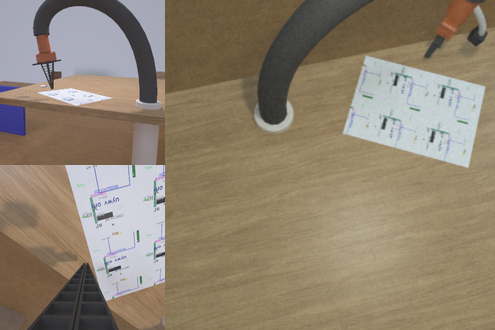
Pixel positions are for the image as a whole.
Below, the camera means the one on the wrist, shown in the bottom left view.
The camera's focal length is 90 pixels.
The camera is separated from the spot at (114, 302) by 22 cm.
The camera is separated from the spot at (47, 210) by 15 cm.
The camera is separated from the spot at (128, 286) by 21 cm.
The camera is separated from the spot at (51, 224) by 16 cm.
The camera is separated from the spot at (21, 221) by 15 cm.
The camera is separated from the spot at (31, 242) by 16 cm.
